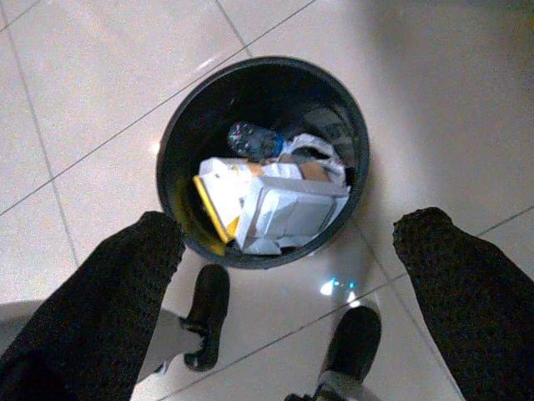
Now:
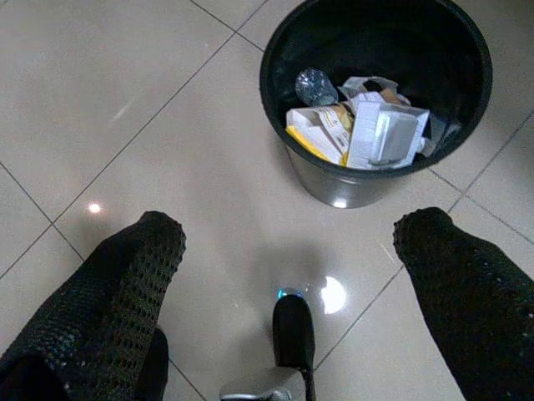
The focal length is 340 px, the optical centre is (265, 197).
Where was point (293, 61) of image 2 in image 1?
[222, 112]
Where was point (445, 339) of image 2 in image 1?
on the gripper
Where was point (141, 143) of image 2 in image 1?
[131, 131]
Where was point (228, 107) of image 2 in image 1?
hidden
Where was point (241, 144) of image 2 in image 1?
hidden
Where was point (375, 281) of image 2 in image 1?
[275, 331]
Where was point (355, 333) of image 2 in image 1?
[241, 370]
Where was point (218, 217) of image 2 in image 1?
hidden
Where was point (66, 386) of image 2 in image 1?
on the gripper
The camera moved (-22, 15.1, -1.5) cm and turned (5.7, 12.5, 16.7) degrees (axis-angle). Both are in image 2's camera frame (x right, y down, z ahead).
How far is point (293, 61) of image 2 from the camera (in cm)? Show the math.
Same point in image 1: (222, 112)
Lens distortion: small
Without the rotation = (222, 112) rotated by (-5.7, -12.5, -16.7) degrees = (127, 170)
Parallax in x = 127 - 293 = -166 px
Pixels from centre = 127 - 265 = -138 px
Depth = (focal length · move right - pixels from centre · move ahead) / parallax = (340 · (-22) - (-138) · (-1.5)) / (-166) = (-7480 - 207) / (-166) = -7687 / (-166) = 46.3 cm
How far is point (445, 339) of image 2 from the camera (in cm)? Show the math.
Same point in image 1: it moves with the camera, so can't triangulate
Estimated depth ≈ 7.9 cm
